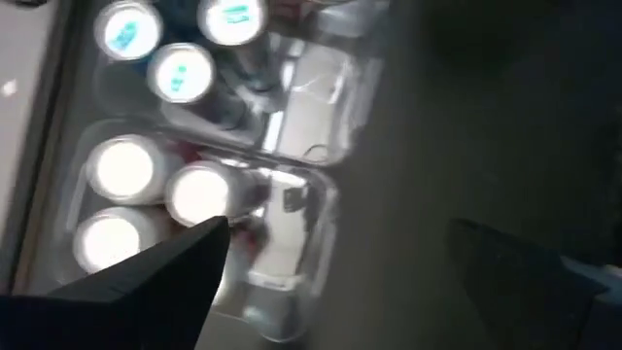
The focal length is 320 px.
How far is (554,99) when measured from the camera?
0.390 meters

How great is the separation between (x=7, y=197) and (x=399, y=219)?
492 mm

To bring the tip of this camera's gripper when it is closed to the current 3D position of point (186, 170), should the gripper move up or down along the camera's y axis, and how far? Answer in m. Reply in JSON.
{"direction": "up", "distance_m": 0.026}

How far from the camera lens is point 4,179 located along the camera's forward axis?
393 millimetres

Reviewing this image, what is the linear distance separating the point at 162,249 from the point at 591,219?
1.616ft

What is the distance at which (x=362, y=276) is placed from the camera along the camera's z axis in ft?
1.286

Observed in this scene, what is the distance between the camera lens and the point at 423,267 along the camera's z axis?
390 mm

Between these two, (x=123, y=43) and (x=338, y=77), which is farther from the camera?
(x=338, y=77)

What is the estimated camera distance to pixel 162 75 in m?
0.261

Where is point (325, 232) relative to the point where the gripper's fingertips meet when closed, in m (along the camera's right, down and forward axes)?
(0.004, 0.048, 0.283)

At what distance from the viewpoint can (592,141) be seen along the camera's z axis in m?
0.388

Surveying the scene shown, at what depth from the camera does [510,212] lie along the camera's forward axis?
0.389 metres

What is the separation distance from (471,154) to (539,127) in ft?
0.301

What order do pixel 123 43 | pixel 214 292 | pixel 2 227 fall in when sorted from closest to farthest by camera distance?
pixel 214 292, pixel 123 43, pixel 2 227

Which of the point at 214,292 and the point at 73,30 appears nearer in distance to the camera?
the point at 214,292

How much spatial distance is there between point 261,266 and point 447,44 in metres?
0.364

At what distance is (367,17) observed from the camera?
1.294 feet

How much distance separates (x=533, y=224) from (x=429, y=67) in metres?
0.234

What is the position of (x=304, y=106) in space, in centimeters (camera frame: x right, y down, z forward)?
(-1.1, -9.1, 39.5)

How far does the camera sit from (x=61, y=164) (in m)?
0.402

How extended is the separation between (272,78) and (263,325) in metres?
0.307

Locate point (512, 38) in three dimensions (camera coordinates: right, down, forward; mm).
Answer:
(251, -177, 392)

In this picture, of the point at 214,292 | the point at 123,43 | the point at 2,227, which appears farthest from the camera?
the point at 2,227

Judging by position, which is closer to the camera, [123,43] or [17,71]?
[123,43]

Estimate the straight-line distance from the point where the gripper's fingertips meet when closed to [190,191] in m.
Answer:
0.202

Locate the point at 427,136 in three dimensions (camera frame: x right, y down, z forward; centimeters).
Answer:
(14.2, -5.3, 39.2)

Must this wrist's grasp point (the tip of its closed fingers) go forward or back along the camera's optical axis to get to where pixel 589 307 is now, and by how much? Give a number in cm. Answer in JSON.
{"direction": "back", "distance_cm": 5.0}
